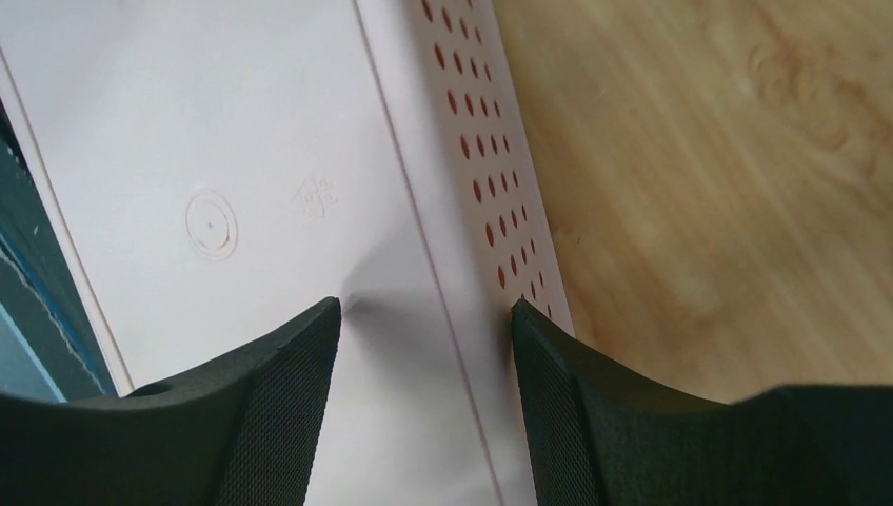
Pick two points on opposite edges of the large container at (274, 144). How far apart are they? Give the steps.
Physical size ≈ 21.1 cm
Edge pixels: (65, 253), (553, 253)
Size in pixels = 553 - 65 = 488 px
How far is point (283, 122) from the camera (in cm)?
14.1
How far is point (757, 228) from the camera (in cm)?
17.6
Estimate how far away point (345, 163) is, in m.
0.137
